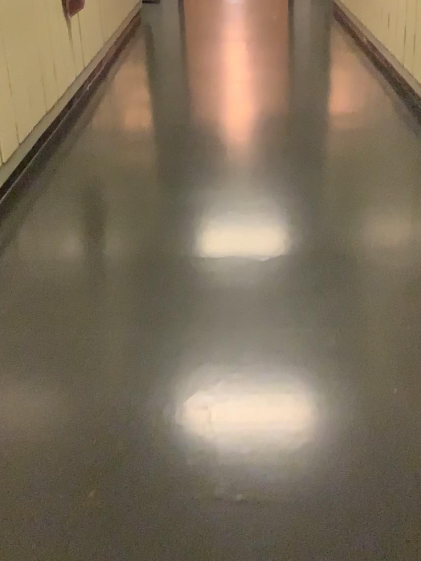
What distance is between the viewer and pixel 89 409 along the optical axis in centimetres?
236

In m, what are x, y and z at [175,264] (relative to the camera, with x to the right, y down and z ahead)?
(-0.14, -0.06, 3.18)

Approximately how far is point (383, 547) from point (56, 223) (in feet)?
7.43

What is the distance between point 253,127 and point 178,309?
228 centimetres

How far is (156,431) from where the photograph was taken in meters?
2.25

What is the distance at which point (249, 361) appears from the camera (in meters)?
2.54

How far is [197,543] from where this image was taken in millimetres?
1871

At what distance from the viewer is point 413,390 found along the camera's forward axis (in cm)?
236

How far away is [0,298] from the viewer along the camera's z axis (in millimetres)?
2989

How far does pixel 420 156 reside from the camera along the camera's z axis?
4238 millimetres

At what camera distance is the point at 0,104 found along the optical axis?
3.90m

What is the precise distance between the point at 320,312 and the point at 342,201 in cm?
106

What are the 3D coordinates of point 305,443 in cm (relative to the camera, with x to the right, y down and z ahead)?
(26, 43, 217)

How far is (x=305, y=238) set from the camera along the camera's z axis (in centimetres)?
335

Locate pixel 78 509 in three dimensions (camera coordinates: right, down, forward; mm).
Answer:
(-322, 558, 1985)
